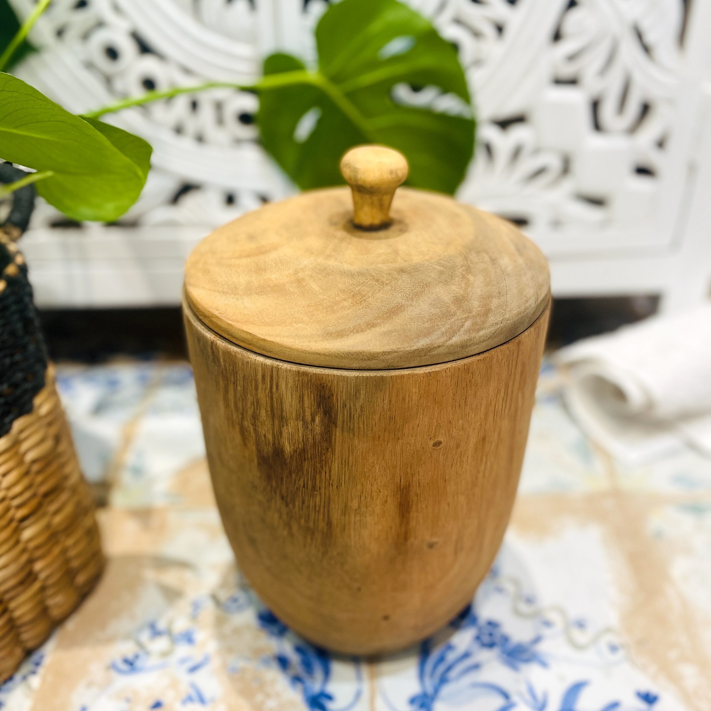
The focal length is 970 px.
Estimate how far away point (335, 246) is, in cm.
49.8
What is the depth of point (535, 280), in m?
0.485
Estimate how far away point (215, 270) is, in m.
0.491
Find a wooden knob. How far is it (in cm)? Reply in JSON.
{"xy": [373, 183], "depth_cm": 49.0}
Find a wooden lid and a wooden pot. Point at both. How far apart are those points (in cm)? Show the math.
Wooden lid: pixel (367, 273), depth ≈ 47.6 cm
Wooden pot: pixel (365, 412), depth ≈ 45.0 cm
Gap across the image ≈ 6.6 cm
Depth gap = 47.6 - 45.0 = 2.6 cm
Straight-line distance = sqrt(gap across the image^2 + depth gap^2) = sqrt(6.6^2 + 2.6^2) = 7.1 cm
